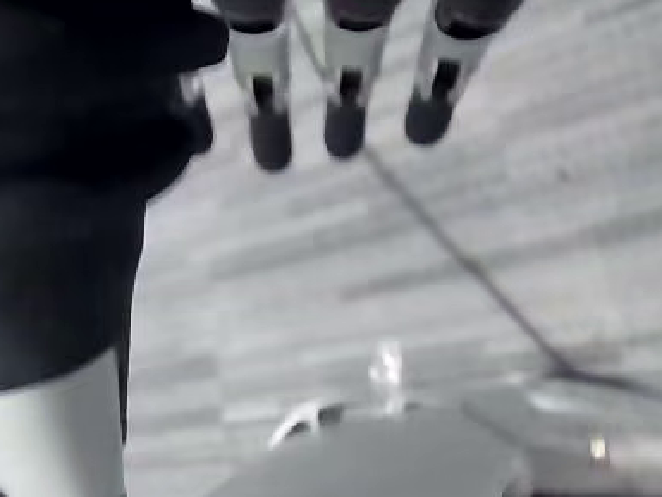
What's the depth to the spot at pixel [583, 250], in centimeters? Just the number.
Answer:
59.0
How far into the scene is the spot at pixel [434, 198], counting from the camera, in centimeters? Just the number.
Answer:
68.8
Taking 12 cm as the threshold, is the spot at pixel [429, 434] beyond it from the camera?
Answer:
yes
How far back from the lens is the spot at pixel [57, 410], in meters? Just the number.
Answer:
0.066
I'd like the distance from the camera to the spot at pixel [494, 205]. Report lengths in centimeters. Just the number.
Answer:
64.8
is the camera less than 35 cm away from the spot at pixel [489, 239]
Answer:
no
